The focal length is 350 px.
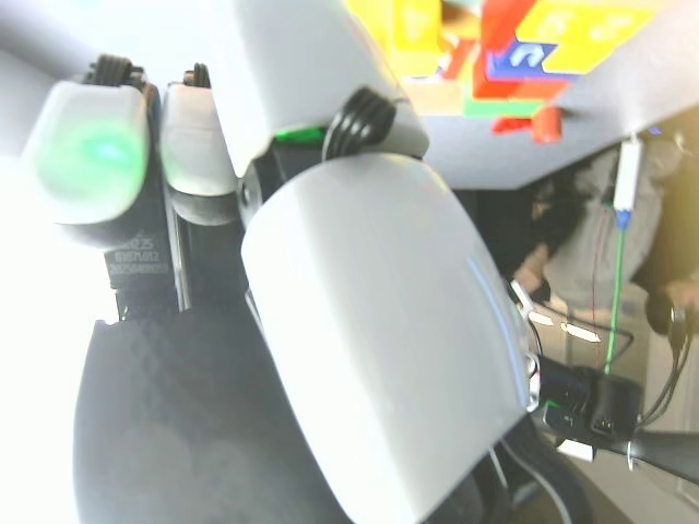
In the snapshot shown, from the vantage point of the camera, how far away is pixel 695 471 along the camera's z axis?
0.406 meters

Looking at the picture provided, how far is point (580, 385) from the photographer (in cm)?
34.4

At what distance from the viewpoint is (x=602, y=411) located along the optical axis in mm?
331

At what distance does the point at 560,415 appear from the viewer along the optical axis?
13.35 inches
